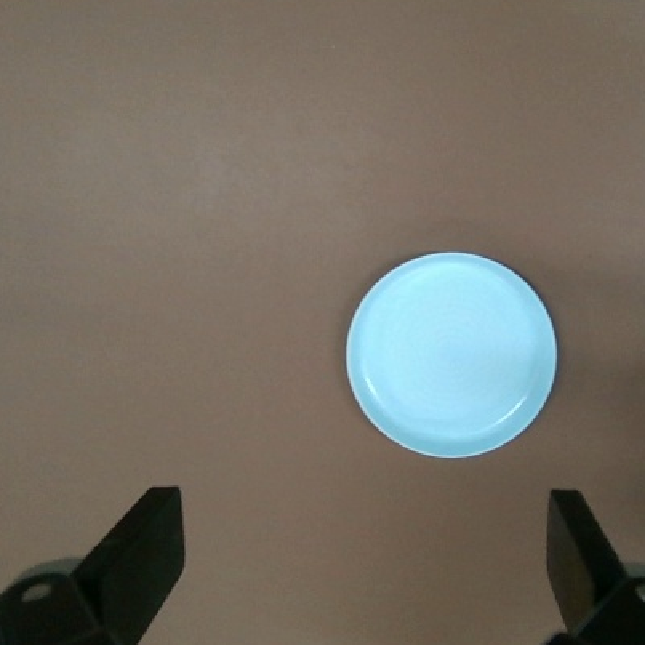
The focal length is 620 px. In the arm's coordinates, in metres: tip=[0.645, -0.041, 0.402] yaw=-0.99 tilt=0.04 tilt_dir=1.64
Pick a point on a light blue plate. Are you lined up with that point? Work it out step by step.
Light blue plate: pixel (450, 356)
Where the gripper would land: (410, 329)
Gap right in the picture ≈ 0.036 m
Gap up in the picture ≈ -0.025 m
Picture right, in the arm's axes = (cos(yaw), sin(yaw)) = (cos(-0.99), sin(-0.99)) = (0.549, -0.836)
Picture up, in the arm's axes = (-sin(yaw), cos(yaw)) = (0.836, 0.549)
Move = gap right × picture right + gap up × picture up = 0.036 × (0.549, -0.836) + (-0.025) × (0.836, 0.549) = (-0.001, -0.044) m
Target = tip + move = (0.645, -0.041) + (-0.001, -0.044) = (0.644, -0.085) m
Length of the move = √((-0.001)² + (-0.044)²) = 0.044 m
Lined up (within 0.02 m)? 0.044 ≥ 0.02, so no
